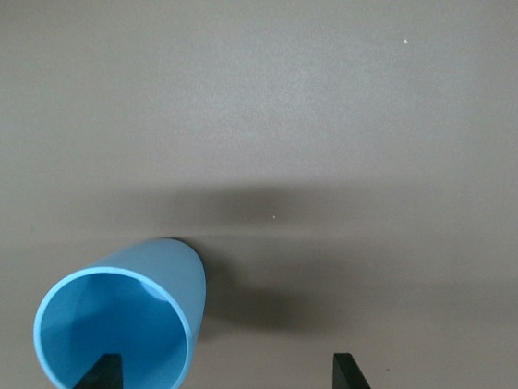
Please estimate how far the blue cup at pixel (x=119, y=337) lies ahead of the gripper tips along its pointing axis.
About 7.6 centimeters.
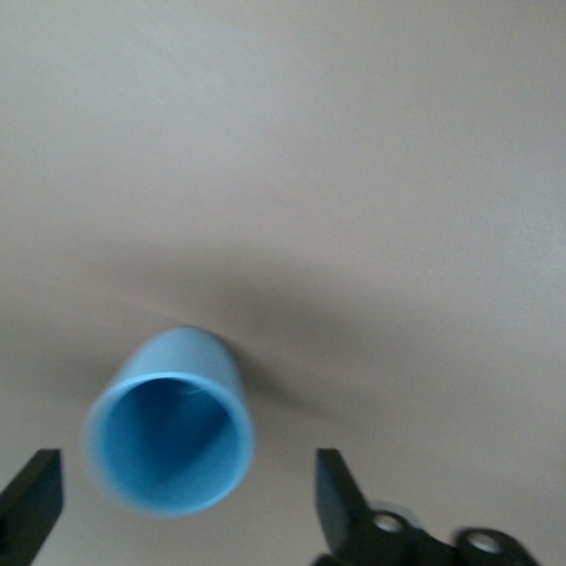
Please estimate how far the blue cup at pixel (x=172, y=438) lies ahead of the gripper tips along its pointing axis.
About 11.5 centimeters.
